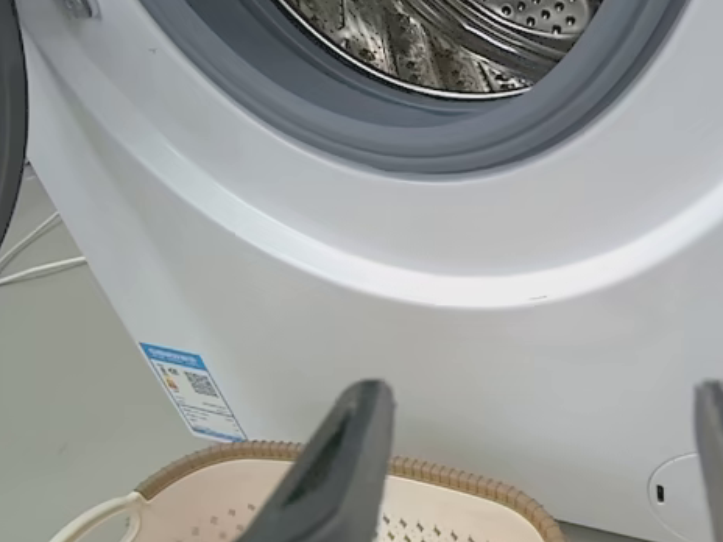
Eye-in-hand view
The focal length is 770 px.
Q: Point (17,413) from point (661,159), distance?
Options: 380 cm | 79 cm | 832 cm | 174 cm
A: 79 cm
Q: is point (212,186) more distant from the lens than point (17,413)
Options: No | Yes
A: No
Q: Find the real distance, not the image one, between point (208,295) and point (225,192).
Options: 16 cm | 9 cm
A: 9 cm
Q: i need the depth for point (164,19)
Options: 49 cm | 92 cm
A: 49 cm
Q: Find how much deeper point (225,192) is than point (661,159) in this image.
Options: 18 cm | 12 cm
A: 18 cm
Q: From this vantage point, how far off is point (208,295)?
Options: 32 cm | 59 cm | 111 cm | 17 cm
A: 59 cm
